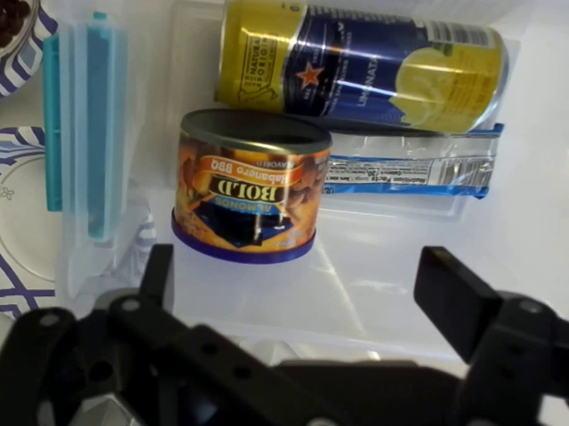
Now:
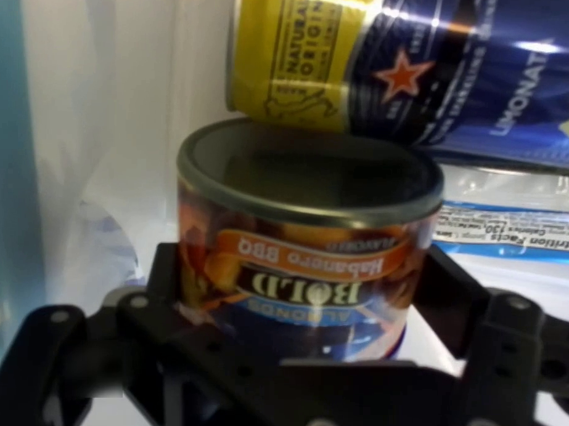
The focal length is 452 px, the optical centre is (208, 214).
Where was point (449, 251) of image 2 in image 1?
[348, 190]
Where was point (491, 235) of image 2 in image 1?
[371, 177]
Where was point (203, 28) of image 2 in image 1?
[190, 55]
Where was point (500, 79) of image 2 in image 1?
[357, 76]
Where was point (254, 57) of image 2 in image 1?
[232, 66]
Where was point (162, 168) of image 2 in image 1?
[161, 150]
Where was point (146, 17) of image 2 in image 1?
[153, 48]
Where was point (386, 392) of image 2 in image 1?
on the gripper
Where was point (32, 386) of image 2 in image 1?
on the gripper
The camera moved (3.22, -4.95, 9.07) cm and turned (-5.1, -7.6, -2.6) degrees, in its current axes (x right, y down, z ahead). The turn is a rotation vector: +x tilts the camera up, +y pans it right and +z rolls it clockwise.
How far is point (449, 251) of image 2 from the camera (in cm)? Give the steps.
In image 1: (348, 190)
Lens distortion: small
Without the rotation = (348, 190) rotated by (5.1, 7.6, 2.6) degrees = (420, 155)
Parallax in y = 155 - 251 = -96 px
Pixels from centre = 155 - 214 = -59 px
Depth = (focal length * move down - pixels from centre * move ahead) / parallax = (452 * (-4.95) - (-59) * 9.07) / (-96) = (-2237.4 - (-535.13)) / (-96) = -1702.27 / (-96) = 17.7 cm
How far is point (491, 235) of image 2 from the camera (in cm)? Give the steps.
In image 1: (371, 177)
Lens distortion: small
Without the rotation = (371, 177) rotated by (5.1, 7.6, 2.6) degrees = (448, 142)
Parallax in y = 142 - 235 = -93 px
Pixels from centre = 142 - 214 = -72 px
Depth = (focal length * move down - pixels from centre * move ahead) / parallax = (452 * (-4.95) - (-72) * 9.07) / (-93) = (-2237.4 - (-653.04)) / (-93) = -1584.36 / (-93) = 17.0 cm
